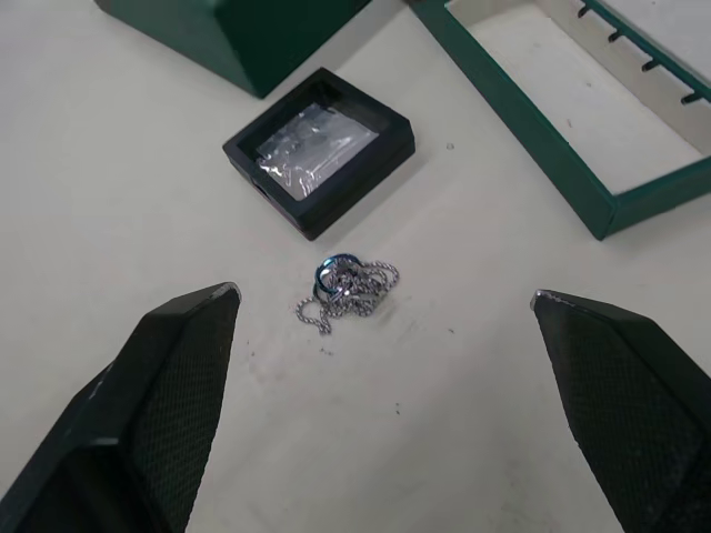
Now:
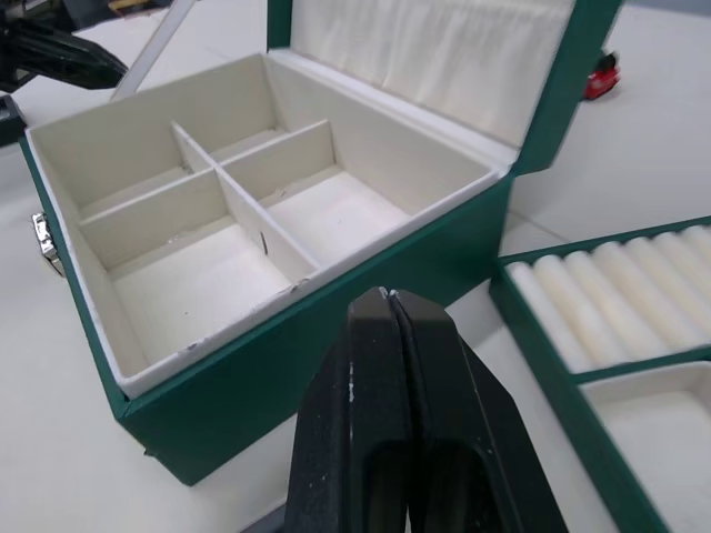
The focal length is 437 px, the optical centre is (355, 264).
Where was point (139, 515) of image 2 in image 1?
[182, 166]
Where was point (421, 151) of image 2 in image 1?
out of view
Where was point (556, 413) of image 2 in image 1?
[442, 37]
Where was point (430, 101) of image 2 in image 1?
out of view
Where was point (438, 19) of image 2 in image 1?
out of view
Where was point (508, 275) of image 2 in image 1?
out of view
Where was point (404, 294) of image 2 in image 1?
on the gripper
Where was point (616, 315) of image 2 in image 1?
out of view
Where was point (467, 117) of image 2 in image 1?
out of view
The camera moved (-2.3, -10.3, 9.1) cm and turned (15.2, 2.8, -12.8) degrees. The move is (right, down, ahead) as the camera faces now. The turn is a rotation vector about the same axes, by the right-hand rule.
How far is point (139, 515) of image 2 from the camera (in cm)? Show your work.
Same point in image 1: (182, 166)
Lens distortion: small
With the camera's turn undone = (182, 166) rotated by (-15.2, -2.8, 12.8) degrees = (176, 244)
Disparity in y = 244 - 515 = -271 px
Pixels from centre = 244 - 264 = -20 px
Depth = (focal length × move down - pixels from centre × move ahead) / disparity = (437 × (-10.3) - (-20) × 9.1) / (-271) = (-4501.1 - (-182)) / (-271) = -4319.1 / (-271) = 15.9 cm
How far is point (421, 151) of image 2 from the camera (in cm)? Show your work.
Same point in image 1: out of view, so can't triangulate
Depth by eye ≈ 21.8 cm
